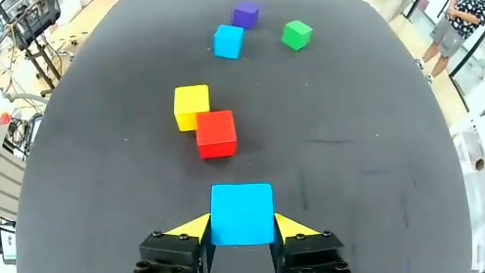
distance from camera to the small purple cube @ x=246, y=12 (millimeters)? 255 mm.
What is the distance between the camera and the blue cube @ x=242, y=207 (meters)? 0.098 m.
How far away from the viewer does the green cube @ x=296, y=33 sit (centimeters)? 24.8 cm.
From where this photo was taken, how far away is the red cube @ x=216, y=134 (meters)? 0.160 m.
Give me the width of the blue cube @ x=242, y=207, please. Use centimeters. 3.0 cm.
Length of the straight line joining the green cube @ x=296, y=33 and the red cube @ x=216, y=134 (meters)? 0.189 m.
